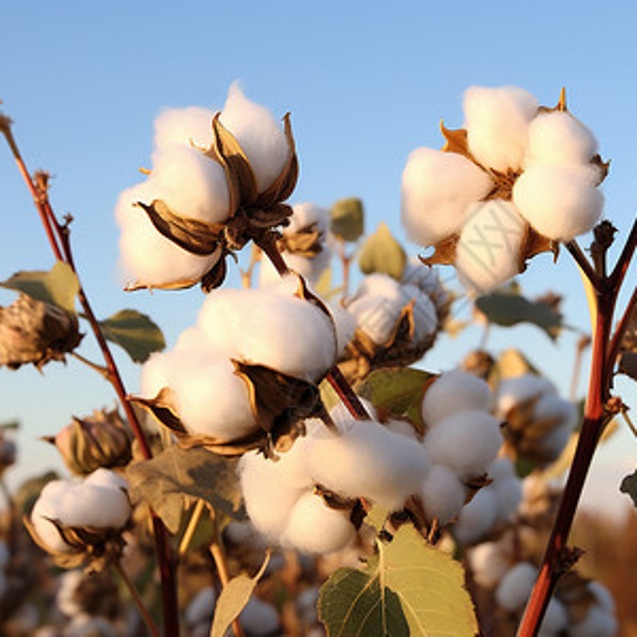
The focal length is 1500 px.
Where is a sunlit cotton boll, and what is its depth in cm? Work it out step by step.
Location: (368, 463)
Opposite edges: (306, 453), (427, 472)
Size in pixels = sqrt((427 - 306)**2 + (472 - 453)**2) = 122 px
Physical size ~ 4.1 cm
Distance = focal length * physical size / size in pixels = 1500 * 4.1 / 122 = 50.4 cm
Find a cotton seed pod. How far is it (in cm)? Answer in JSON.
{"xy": [32, 332], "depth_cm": 66.0}
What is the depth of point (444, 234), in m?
0.545
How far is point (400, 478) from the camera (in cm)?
51.2
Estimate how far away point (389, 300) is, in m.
0.699
